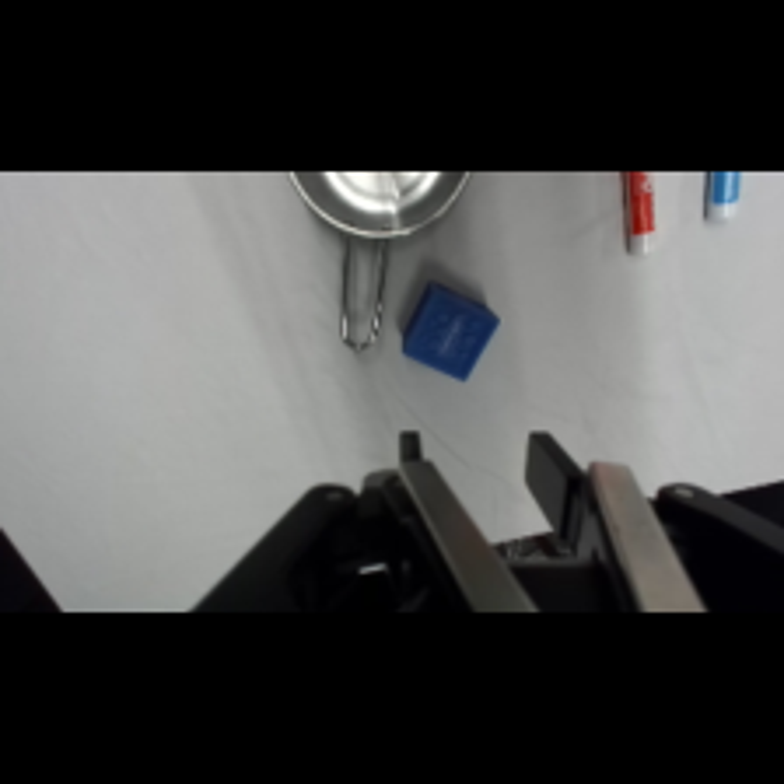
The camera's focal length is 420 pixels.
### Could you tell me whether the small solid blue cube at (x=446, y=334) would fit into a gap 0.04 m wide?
No

